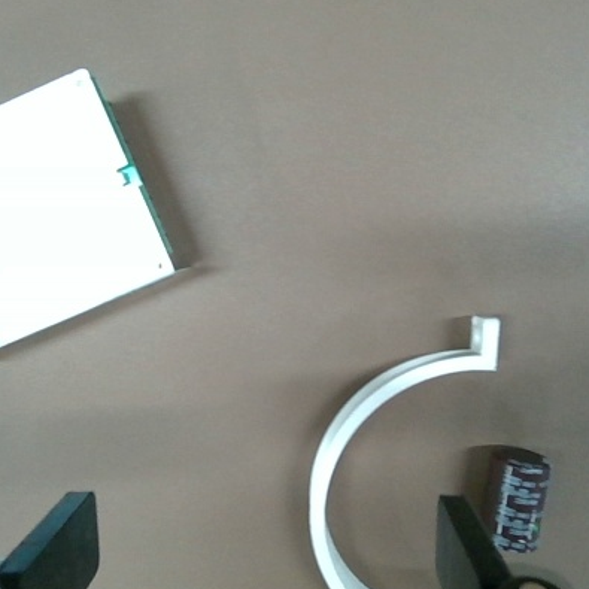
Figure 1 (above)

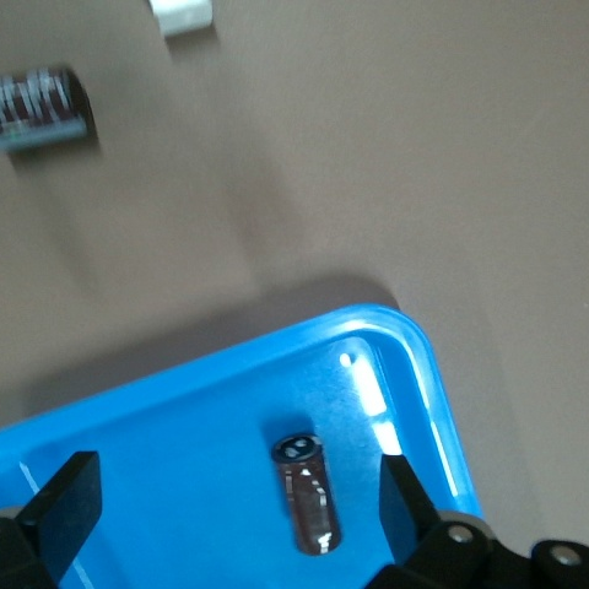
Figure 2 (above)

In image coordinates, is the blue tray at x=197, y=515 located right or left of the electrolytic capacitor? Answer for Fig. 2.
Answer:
left
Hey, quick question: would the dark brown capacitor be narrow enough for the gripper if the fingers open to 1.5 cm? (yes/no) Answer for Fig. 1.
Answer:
No
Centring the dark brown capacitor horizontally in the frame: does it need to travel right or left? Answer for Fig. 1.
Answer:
left
